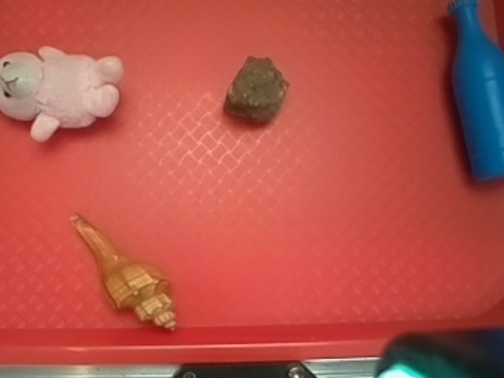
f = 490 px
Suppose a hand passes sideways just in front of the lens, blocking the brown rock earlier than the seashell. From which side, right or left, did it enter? right
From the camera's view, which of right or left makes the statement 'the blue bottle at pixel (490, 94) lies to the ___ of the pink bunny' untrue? left
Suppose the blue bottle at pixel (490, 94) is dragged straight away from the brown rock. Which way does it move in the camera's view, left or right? right
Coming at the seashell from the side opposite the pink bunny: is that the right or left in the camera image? right
